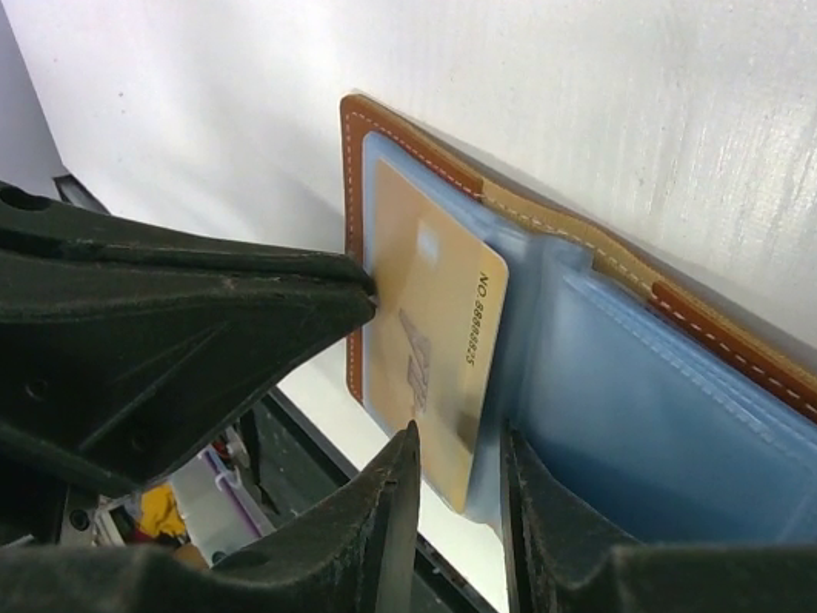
The left-right offset of the card holder near (662, 438) with respect to the end effector is 1.4 in to the right.
The gold credit card sits 1.1 in from the gripper's fingertips.
Relative to the camera, the card holder near (662, 438) sits at a depth of 4.0 in.
